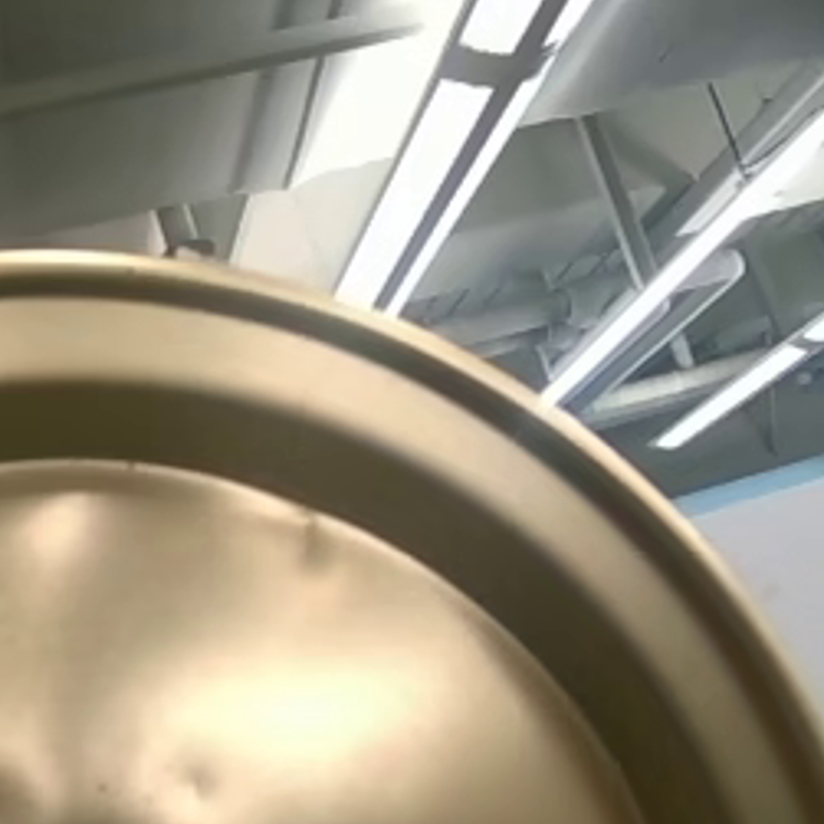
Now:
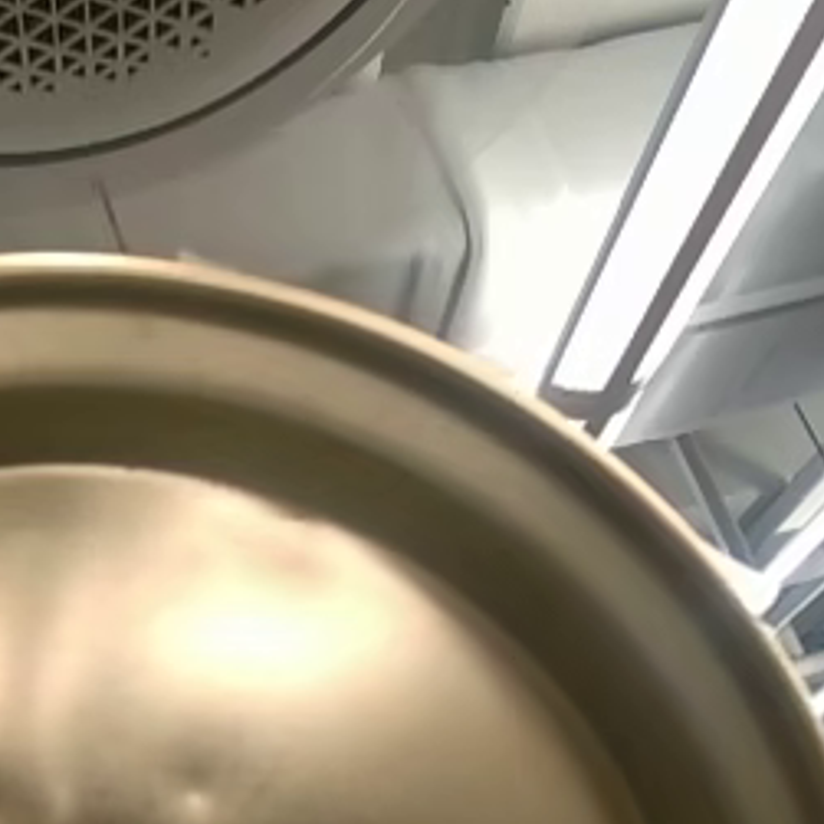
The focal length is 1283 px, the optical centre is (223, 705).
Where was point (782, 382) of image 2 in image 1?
[700, 60]
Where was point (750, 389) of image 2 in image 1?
[666, 65]
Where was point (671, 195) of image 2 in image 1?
out of view
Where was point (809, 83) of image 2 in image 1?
out of view
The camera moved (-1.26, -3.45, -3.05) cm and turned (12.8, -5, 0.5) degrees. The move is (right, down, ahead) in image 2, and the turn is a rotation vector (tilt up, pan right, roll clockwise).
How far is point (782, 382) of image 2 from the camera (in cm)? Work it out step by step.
Same point in image 1: (700, 60)
Lens distortion: too large to triangulate
Depth ≈ 268.9 cm
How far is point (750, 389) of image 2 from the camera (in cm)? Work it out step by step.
Same point in image 1: (666, 65)
Lens distortion: too large to triangulate
Depth ≈ 268.1 cm
